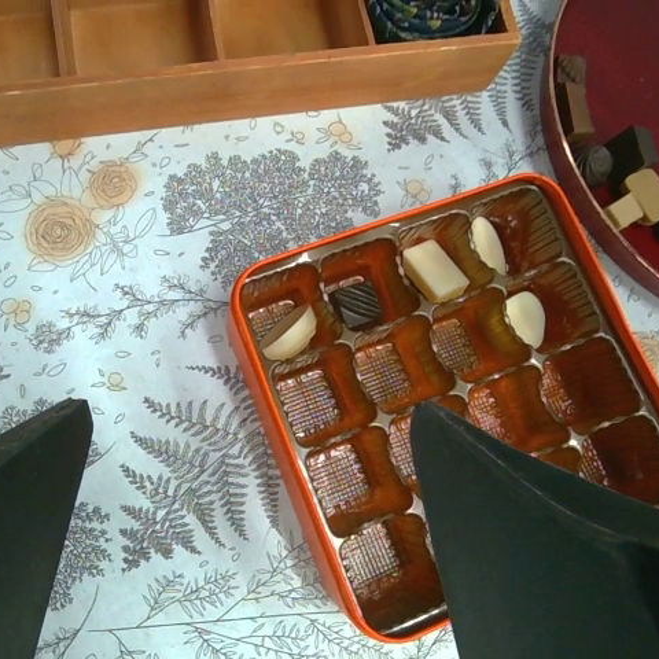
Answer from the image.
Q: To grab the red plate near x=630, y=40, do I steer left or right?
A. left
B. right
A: B.
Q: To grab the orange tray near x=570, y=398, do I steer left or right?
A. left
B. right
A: B.
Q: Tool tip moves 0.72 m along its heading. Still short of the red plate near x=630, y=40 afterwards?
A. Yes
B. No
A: B.
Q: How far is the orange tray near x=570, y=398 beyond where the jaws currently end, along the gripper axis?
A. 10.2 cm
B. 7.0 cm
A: A.
